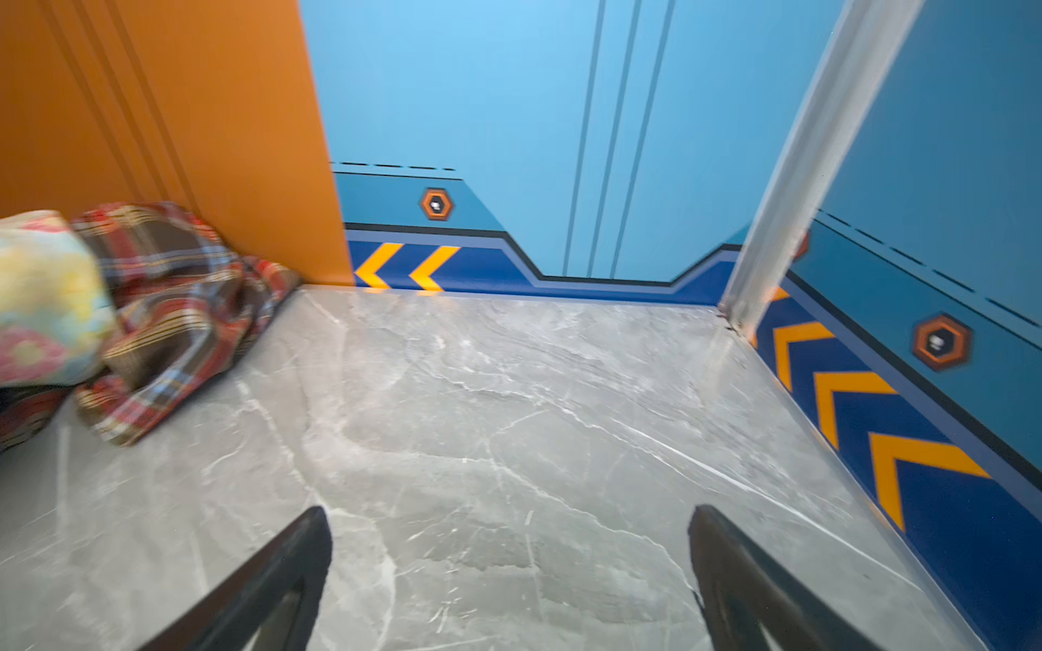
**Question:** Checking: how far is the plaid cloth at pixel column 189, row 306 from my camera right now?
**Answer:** 35.5 centimeters

